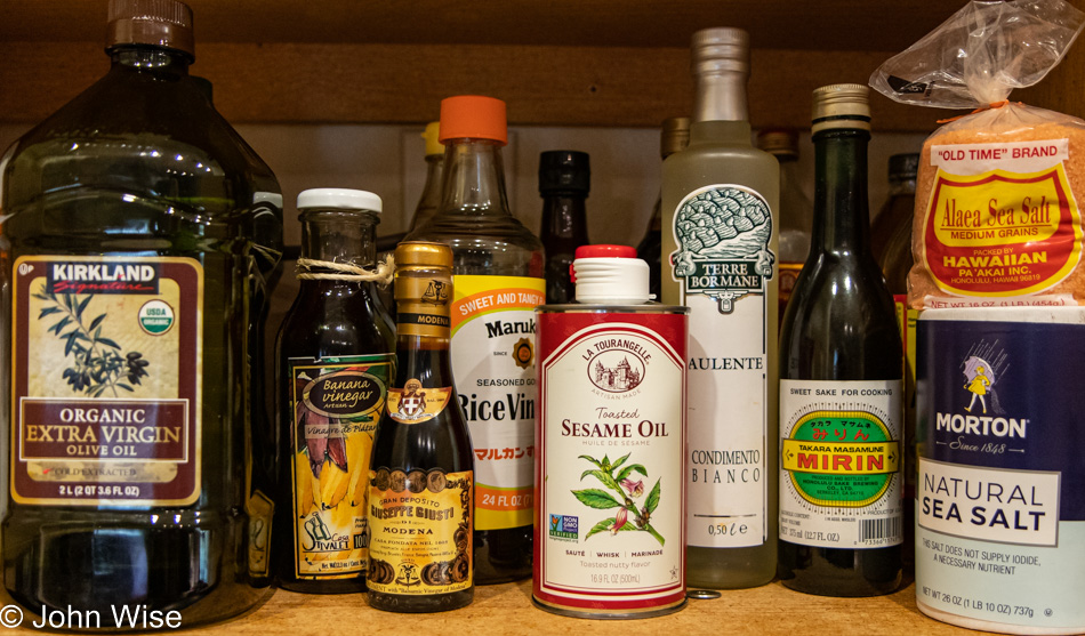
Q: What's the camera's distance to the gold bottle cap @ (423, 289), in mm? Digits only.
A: 712
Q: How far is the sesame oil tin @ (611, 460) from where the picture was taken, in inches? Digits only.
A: 28.2
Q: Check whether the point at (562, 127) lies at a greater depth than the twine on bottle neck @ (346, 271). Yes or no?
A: yes
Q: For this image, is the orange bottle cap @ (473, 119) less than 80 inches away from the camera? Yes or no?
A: yes
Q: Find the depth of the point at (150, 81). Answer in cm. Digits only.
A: 73.7
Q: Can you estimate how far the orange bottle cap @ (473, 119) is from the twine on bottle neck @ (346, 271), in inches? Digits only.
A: 4.6
